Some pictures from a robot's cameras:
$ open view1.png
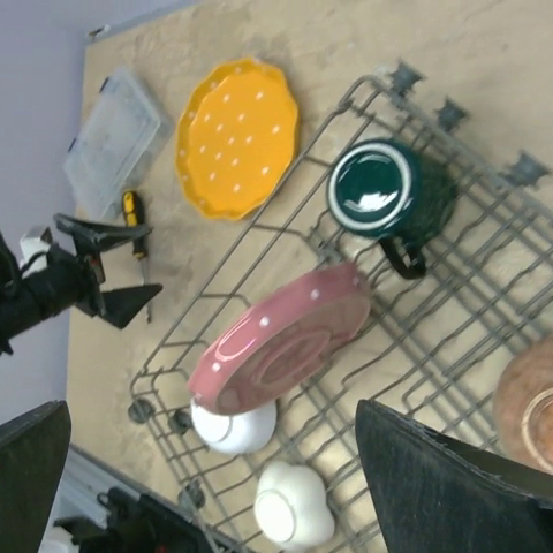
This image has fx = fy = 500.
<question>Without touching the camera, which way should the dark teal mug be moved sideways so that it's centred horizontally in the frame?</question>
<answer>left</answer>
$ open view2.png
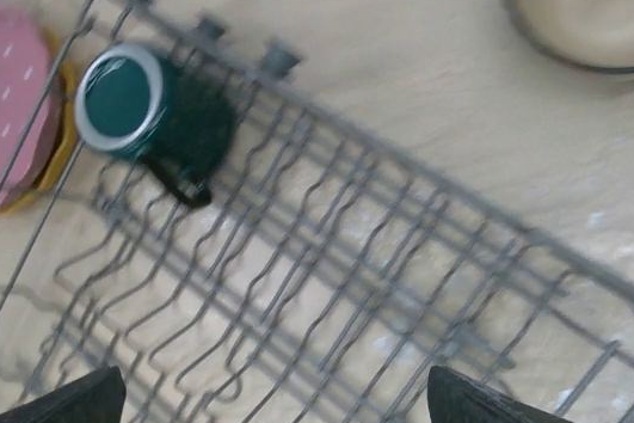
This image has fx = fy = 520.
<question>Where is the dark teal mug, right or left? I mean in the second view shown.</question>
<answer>left</answer>
